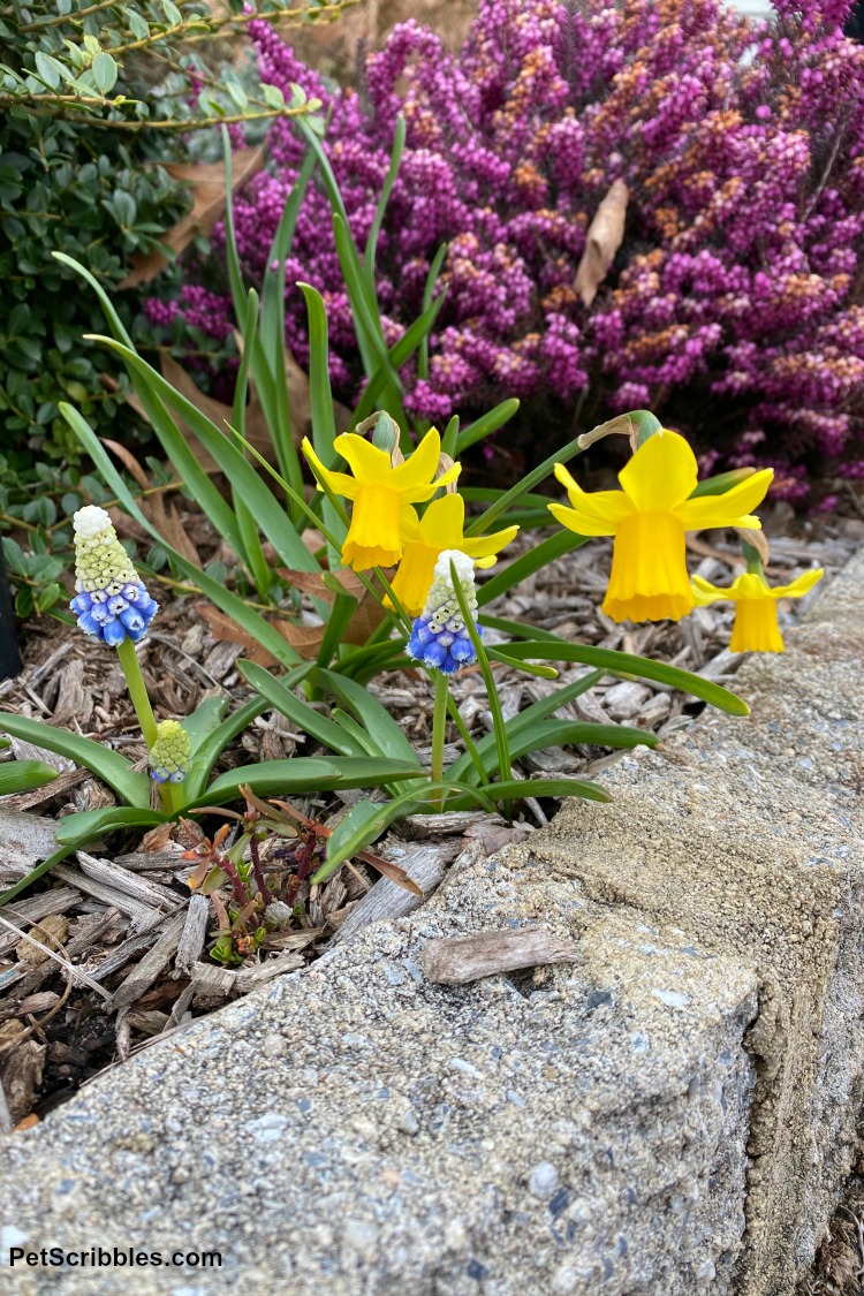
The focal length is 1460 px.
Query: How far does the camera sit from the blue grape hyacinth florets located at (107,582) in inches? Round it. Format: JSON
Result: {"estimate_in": 16}
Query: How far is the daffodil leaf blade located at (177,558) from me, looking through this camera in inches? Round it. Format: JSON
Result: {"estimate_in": 19}
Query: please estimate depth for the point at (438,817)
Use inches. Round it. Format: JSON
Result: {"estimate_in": 17}
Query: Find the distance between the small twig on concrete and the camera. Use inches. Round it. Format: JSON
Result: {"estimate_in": 14}
